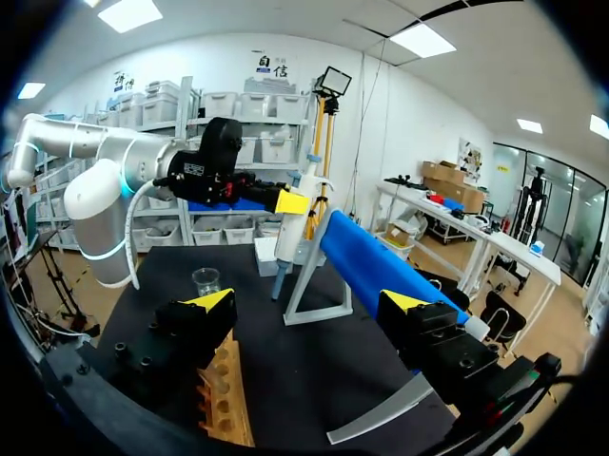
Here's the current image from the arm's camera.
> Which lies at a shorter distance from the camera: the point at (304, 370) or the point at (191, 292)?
point at (304, 370)
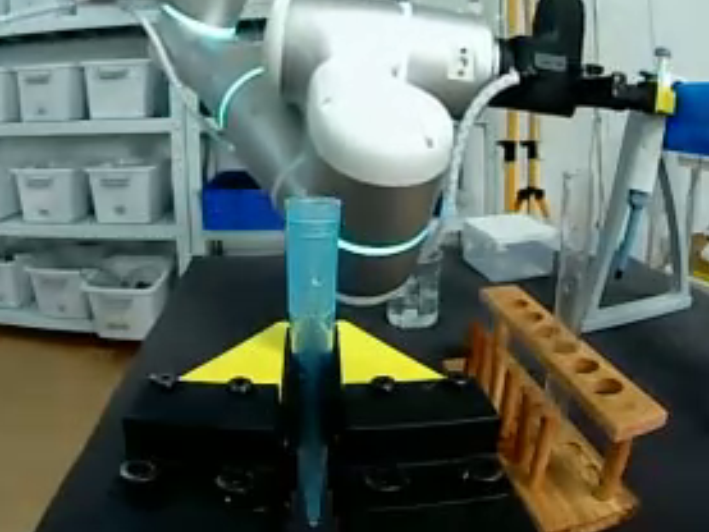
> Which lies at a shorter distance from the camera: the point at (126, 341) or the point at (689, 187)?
point at (126, 341)
